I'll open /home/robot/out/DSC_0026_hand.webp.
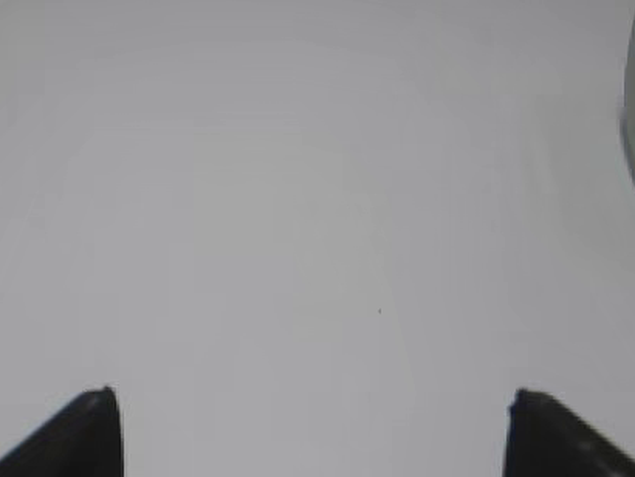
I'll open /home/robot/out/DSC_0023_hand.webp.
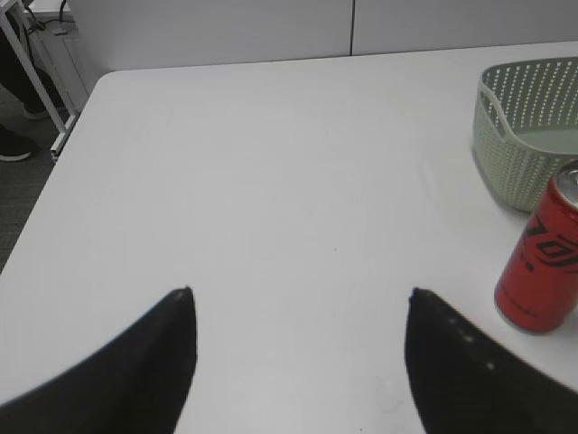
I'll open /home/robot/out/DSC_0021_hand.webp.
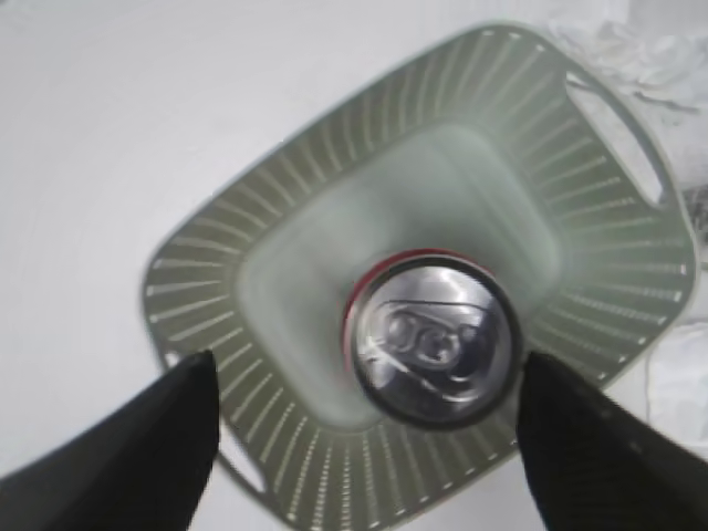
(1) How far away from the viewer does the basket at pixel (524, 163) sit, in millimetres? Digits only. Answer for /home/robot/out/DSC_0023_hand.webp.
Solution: 402
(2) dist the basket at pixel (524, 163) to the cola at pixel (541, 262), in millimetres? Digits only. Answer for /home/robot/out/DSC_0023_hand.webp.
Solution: 130
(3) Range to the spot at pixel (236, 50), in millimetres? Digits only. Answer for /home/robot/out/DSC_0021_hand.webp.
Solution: 303
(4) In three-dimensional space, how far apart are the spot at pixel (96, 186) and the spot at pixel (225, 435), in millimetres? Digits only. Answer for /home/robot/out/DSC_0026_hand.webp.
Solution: 203
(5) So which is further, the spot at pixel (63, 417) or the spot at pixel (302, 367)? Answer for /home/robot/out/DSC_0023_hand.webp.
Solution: spot at pixel (302, 367)
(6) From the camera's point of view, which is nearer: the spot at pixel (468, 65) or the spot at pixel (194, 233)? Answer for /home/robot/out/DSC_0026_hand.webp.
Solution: spot at pixel (194, 233)
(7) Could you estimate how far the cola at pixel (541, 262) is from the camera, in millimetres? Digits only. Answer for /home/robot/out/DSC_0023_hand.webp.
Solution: 305
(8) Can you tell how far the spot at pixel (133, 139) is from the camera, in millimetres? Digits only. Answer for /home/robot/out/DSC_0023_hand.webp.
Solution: 552
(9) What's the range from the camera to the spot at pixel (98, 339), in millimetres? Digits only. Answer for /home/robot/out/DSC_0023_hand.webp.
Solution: 371
